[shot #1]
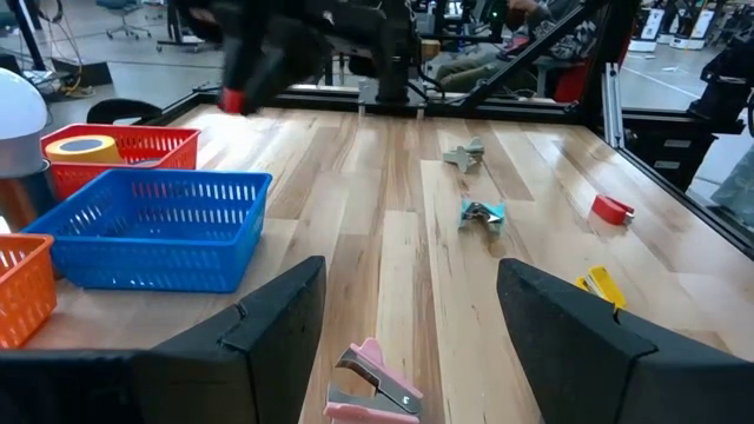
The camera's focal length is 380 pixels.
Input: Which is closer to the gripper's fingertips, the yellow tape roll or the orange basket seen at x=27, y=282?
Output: the orange basket
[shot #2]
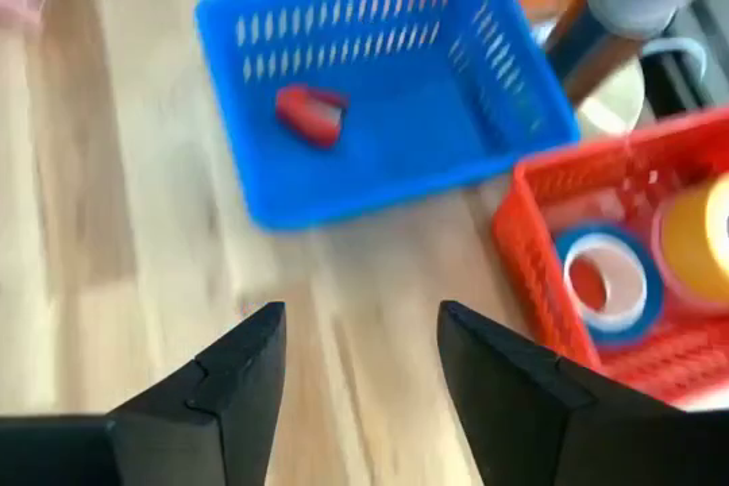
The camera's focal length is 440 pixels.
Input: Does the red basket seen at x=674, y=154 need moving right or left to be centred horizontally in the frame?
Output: left
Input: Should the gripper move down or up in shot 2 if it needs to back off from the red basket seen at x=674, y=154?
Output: down
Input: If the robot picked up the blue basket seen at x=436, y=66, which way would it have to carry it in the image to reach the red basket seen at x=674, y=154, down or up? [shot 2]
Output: down
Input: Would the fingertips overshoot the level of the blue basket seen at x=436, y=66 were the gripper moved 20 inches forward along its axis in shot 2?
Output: yep
